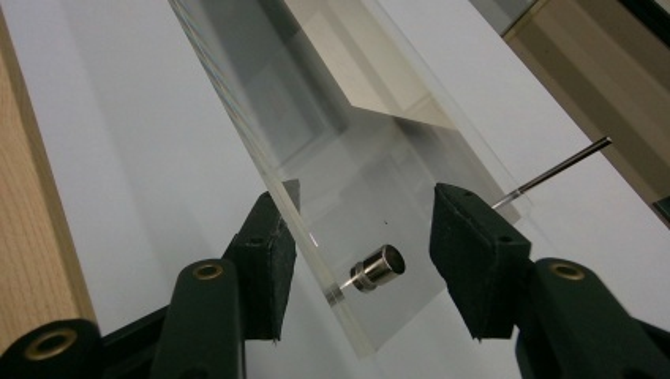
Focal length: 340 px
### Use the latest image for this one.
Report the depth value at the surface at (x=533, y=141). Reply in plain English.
Along the camera's viewing axis, the surface at (x=533, y=141) is 0.329m out.

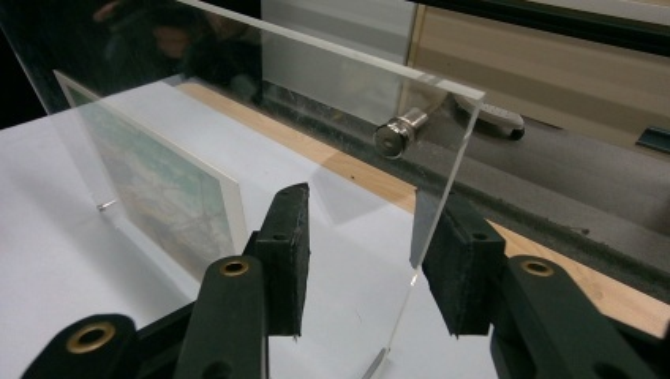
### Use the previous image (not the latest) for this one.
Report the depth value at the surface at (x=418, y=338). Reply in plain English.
The z-distance from the camera to the surface at (x=418, y=338) is 0.161m.

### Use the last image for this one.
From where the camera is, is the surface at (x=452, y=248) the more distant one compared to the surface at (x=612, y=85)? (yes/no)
no

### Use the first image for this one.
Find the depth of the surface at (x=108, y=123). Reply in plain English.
The estimated depth of the surface at (x=108, y=123) from the camera is 0.147m.

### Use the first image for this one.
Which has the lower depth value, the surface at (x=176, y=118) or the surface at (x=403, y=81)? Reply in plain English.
Comparing the surface at (x=176, y=118) with the surface at (x=403, y=81), the nearer to the camera is the surface at (x=176, y=118).

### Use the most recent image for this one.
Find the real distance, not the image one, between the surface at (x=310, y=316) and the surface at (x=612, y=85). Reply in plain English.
The vector from the surface at (x=310, y=316) to the surface at (x=612, y=85) has a length of 1.203m.

